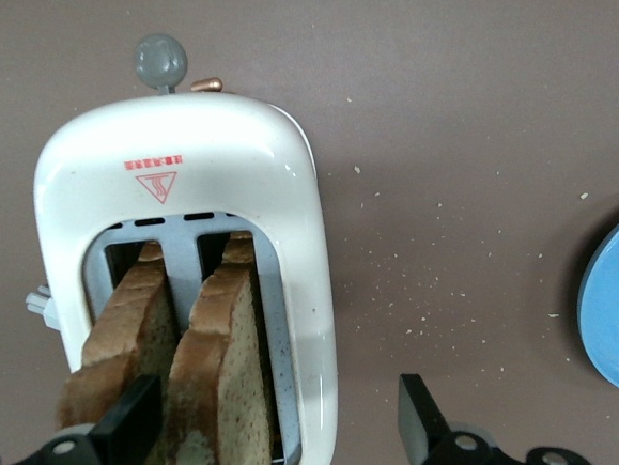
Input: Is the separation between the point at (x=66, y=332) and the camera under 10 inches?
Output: Yes.
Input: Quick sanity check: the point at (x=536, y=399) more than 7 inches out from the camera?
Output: Yes.
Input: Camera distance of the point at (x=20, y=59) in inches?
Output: 12.1 inches.
